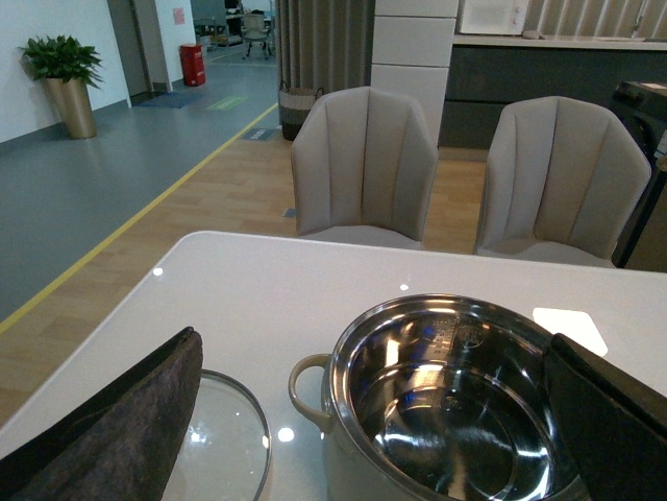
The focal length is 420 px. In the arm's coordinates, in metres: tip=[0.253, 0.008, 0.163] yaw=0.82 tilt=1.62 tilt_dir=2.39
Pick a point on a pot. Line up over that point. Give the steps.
Pot: pixel (436, 411)
Where the gripper would land: below the picture
Error right in the picture ≈ 0.112 m
Error up in the picture ≈ 0.238 m
Picture right, in the arm's axes = (cos(yaw), sin(yaw)) = (cos(0.82), sin(0.82)) = (0.682, 0.731)
Picture up, in the arm's axes = (-sin(yaw), cos(yaw)) = (-0.731, 0.682)
Move = error right × picture right + error up × picture up = 0.112 × (0.682, 0.731) + 0.238 × (-0.731, 0.682) = (-0.098, 0.244) m
Goal = tip + move = (0.253, 0.008) + (-0.098, 0.244) = (0.155, 0.252) m
Length of the move = √((-0.098)² + 0.244²) = 0.263 m
Lined up before moving (within 0.02 m)? 0.263 ≥ 0.02, so no
